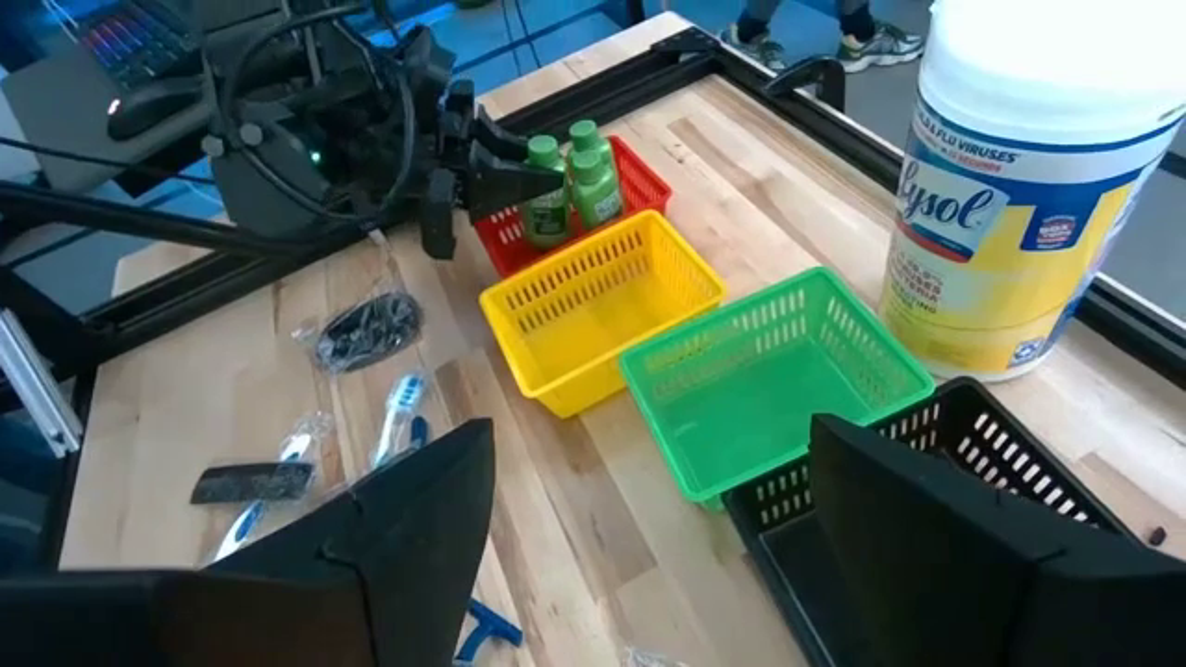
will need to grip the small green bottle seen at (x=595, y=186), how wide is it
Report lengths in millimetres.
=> My estimate is 35 mm.
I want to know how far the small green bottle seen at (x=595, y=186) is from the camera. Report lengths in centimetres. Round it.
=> It's 47 cm away.
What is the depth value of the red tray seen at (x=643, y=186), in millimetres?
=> The depth is 521 mm.
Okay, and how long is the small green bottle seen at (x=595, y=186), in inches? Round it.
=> It's about 2 in long.
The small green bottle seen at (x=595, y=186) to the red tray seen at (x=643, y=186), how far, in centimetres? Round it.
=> Around 6 cm.
